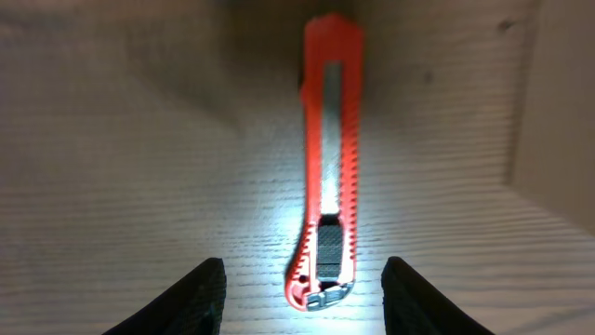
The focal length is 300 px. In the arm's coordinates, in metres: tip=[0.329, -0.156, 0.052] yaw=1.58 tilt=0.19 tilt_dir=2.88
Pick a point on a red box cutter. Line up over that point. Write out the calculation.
Red box cutter: pixel (321, 274)
Where the gripper would land: (291, 200)
Gap right in the image ≈ 0.016 m
Gap up in the image ≈ -0.036 m
Image right, in the arm's axes = (cos(yaw), sin(yaw)) = (cos(1.58), sin(1.58)) = (-0.009, 1.000)
Image up, in the arm's axes = (-sin(yaw), cos(yaw)) = (-1.000, -0.009)
Move = gap right × image right + gap up × image up = 0.016 × (-0.009, 1.000) + (-0.036) × (-1.000, -0.009) = (0.036, 0.016) m
Goal = tip + move = (0.329, -0.156) + (0.036, 0.016) = (0.365, -0.140) m
Length of the move = √(0.036² + 0.016²) = 0.039 m
Already lined up (within 0.02 m)? 0.039 ≥ 0.02, so no
